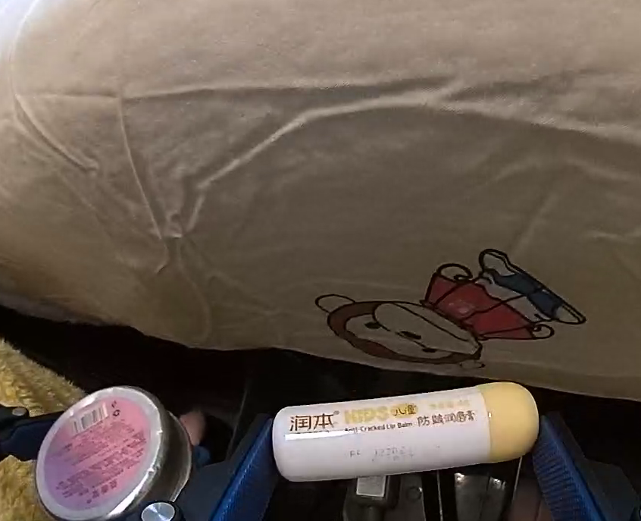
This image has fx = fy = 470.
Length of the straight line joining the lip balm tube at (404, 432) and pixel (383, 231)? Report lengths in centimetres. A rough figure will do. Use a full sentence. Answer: In the real scene, the lip balm tube at (404, 432) and pixel (383, 231) are separated by 6 centimeters, point to point.
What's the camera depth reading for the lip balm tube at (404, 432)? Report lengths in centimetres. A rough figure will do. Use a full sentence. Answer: The z-distance from the camera to the lip balm tube at (404, 432) is 11 centimeters.
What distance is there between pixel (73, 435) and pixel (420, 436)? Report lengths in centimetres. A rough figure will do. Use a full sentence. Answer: A string stretched from pixel (73, 435) to pixel (420, 436) would measure 14 centimeters.
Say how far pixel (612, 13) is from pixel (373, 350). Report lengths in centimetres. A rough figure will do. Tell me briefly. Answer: Straight-line distance, pixel (612, 13) to pixel (373, 350): 19 centimeters.
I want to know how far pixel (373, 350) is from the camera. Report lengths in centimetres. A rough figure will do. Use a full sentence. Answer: The z-distance from the camera to pixel (373, 350) is 23 centimeters.
